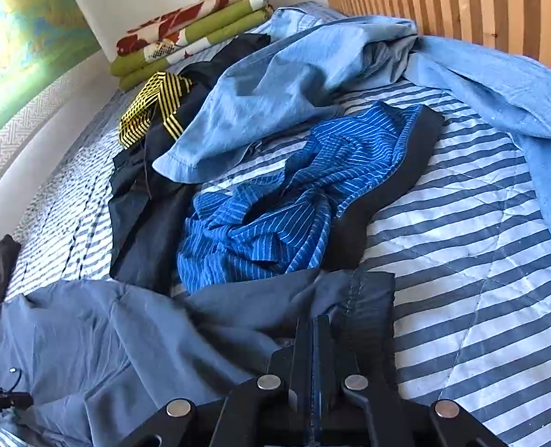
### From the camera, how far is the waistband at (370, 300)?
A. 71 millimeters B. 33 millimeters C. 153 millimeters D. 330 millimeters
C.

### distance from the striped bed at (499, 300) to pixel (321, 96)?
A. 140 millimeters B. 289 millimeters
B.

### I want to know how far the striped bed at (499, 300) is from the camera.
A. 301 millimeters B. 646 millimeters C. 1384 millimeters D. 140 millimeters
D.

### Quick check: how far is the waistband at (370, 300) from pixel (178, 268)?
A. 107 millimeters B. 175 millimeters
B.

